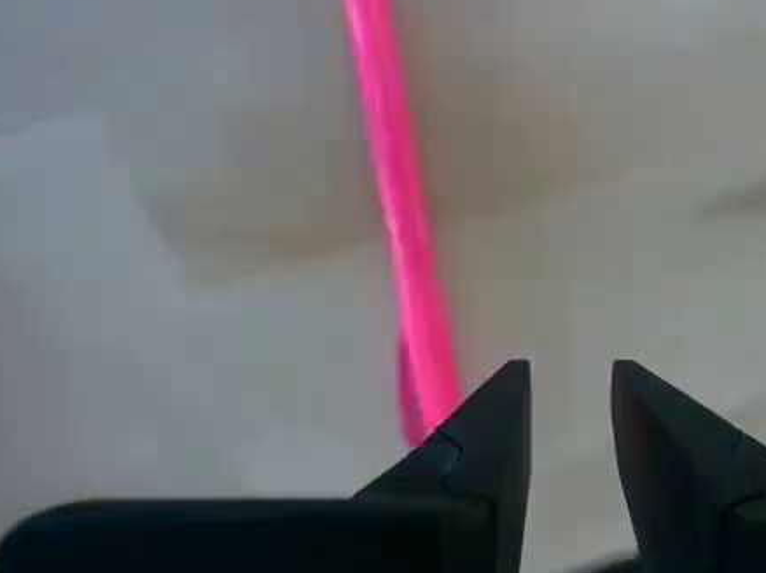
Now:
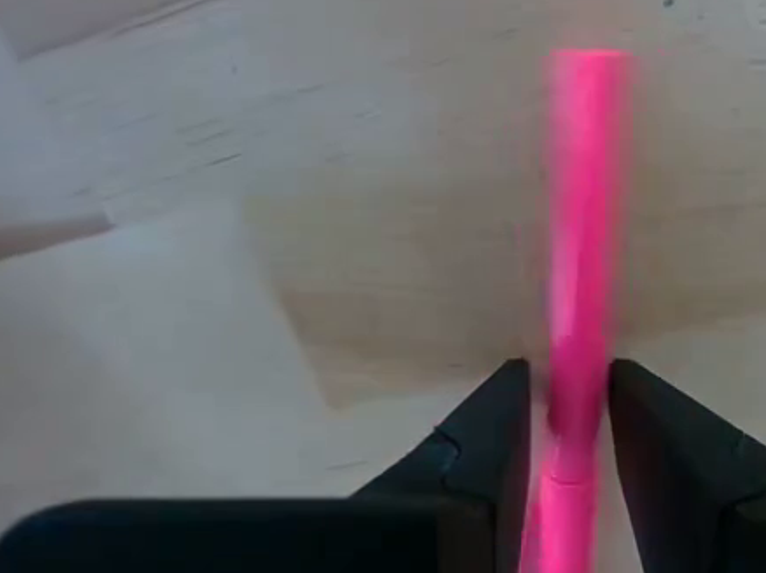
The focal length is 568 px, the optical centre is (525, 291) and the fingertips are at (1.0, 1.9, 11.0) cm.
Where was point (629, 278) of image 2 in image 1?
[435, 171]
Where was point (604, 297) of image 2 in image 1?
[418, 185]
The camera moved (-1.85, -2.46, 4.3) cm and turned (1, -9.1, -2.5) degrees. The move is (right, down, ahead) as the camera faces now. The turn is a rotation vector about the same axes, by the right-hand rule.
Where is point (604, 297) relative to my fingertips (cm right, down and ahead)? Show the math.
Match in image 1: (418, 185)
Lens distortion: small
Without the rotation = (418, 185) rotated by (-1, 9.1, 2.5) degrees = (514, 194)
Shift in y = 194 - 297 = -103 px
Pixels from centre = 194 - 291 = -97 px
Depth = (focal length * move down - pixels from centre * move ahead) / shift = (568 * (-2.46) - (-97) * 4.3) / (-103) = (-1397.28 - (-417.1)) / (-103) = -980.18 / (-103) = 9.5 cm
Right of the camera = (x - centre x) * depth / focal length = (604 - 525) * 9.5 / 568 = 1.3 cm
Down from the camera = (y - centre y) * depth / focal length = (297 - 291) * 9.5 / 568 = 0.1 cm
Offset = (right, down, depth) - fingertips = (1.3, 0.1, 9.5) - (1.0, 1.9, 11.0) = (0.3, -1.8, -1.5) cm
Would closing now pinch that exact spot? no
